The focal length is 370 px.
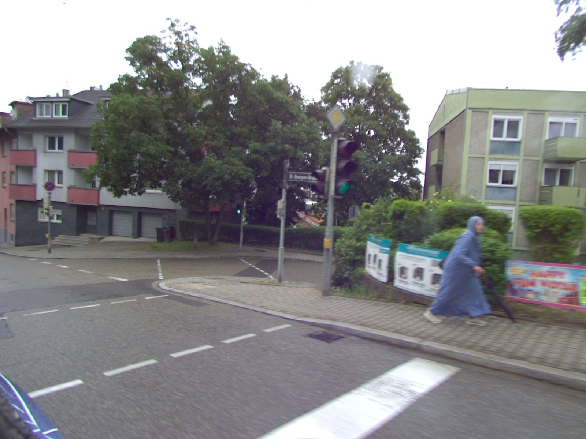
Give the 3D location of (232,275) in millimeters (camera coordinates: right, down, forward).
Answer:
(-2486, 2225, 15078)

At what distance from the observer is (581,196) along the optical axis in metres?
20.1

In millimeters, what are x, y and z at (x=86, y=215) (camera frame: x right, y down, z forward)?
(-16549, -334, 30159)

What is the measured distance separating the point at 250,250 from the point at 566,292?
1974 cm

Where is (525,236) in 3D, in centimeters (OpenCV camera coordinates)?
(431, 31, 659)

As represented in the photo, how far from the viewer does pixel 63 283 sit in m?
11.1

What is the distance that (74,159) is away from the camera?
28.7 metres

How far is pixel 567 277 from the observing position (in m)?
4.87

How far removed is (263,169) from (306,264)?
5703mm

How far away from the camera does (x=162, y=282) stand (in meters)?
11.3

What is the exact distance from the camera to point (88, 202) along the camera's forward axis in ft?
93.4

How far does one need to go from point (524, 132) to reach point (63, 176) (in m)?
33.0

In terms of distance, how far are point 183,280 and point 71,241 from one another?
21213mm

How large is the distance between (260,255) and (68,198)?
17.5 m

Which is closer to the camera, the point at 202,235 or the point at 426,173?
the point at 202,235

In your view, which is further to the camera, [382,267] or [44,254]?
[44,254]

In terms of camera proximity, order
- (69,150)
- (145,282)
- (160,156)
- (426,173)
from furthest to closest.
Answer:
(426,173), (69,150), (160,156), (145,282)

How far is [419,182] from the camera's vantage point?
114ft

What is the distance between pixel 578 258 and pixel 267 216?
94.0 feet

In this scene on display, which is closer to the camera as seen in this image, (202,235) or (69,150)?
(202,235)

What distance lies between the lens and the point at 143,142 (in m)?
18.2

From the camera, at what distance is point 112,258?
831 inches

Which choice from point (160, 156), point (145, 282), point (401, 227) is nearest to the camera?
point (401, 227)
